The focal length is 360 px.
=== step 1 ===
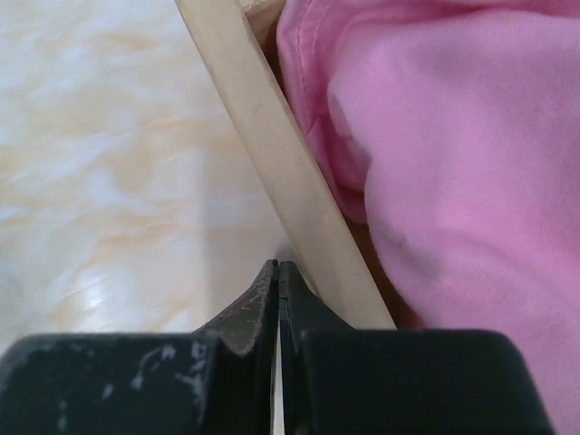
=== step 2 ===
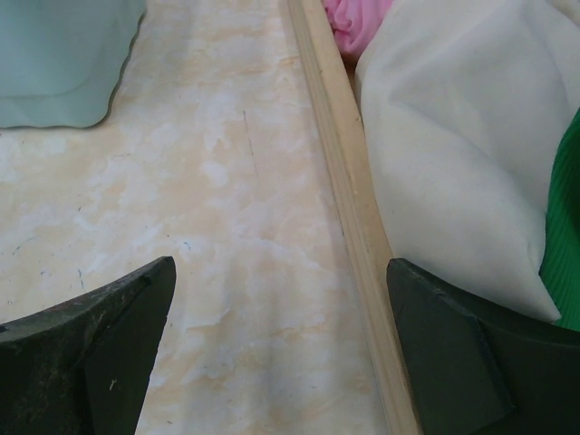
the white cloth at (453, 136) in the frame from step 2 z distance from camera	14.6 centimetres.
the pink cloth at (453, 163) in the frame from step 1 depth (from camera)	11.1 centimetres.
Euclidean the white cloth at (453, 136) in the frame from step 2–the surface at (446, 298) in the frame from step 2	7.5 centimetres.
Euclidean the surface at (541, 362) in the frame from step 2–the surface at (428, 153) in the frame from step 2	9.9 centimetres.
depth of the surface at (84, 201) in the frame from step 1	14.4 centimetres.
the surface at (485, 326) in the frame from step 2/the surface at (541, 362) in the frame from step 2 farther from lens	The surface at (485, 326) in the frame from step 2.
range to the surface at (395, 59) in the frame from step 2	19.9 centimetres.
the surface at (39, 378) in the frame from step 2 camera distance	6.8 centimetres.
